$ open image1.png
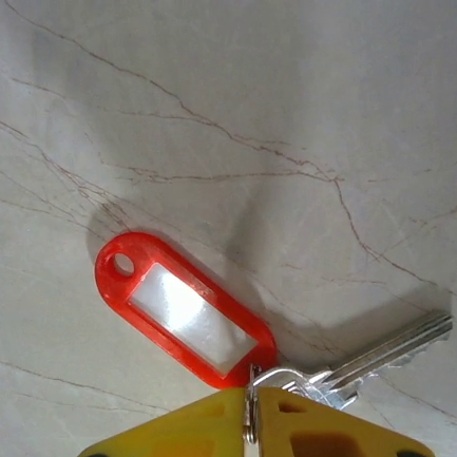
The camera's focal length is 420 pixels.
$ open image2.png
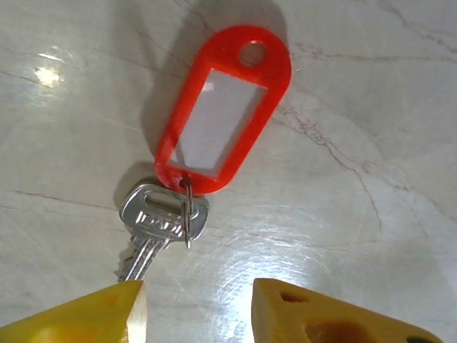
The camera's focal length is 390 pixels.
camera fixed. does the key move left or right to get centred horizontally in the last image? Right
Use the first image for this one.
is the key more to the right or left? Right
